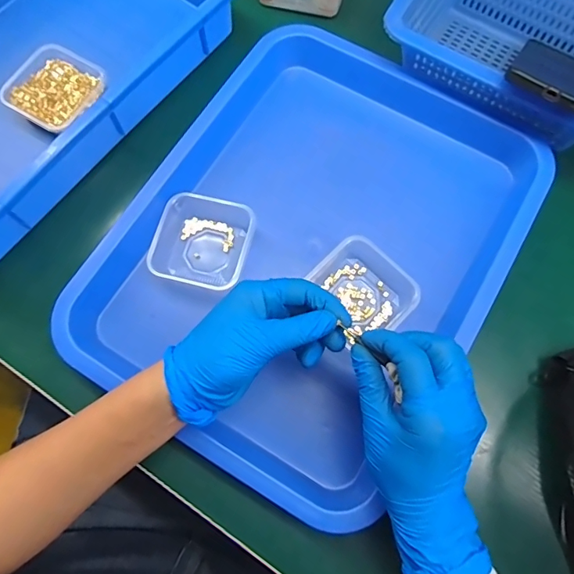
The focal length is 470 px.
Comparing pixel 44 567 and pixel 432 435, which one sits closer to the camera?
pixel 432 435

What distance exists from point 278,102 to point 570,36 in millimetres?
300

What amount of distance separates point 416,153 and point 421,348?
0.876ft

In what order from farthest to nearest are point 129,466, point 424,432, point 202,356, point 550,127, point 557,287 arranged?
point 557,287
point 550,127
point 129,466
point 202,356
point 424,432

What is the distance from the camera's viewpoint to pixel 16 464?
0.319 metres

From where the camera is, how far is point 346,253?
41.2cm

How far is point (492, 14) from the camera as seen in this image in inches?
19.23

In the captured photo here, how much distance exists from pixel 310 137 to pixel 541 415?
0.335 metres

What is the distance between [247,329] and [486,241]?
244 mm

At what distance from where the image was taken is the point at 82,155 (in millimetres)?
421

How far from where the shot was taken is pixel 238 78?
0.443 m

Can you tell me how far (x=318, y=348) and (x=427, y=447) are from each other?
9.7cm

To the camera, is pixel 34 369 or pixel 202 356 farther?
pixel 34 369

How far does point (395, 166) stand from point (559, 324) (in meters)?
0.215

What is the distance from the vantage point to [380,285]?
0.407 meters

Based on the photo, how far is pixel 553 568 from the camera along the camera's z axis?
34.9 cm

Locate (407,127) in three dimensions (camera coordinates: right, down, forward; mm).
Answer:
(124, -164, 477)

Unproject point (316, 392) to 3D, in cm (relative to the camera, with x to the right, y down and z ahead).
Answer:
(2.4, 8.7, 38.7)

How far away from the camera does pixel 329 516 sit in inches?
13.22

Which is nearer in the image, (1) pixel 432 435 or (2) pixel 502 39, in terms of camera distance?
(1) pixel 432 435

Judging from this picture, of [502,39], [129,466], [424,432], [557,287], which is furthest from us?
[502,39]

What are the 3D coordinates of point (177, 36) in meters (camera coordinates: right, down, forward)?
(-0.100, -0.228, 0.423)

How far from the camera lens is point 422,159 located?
477 mm
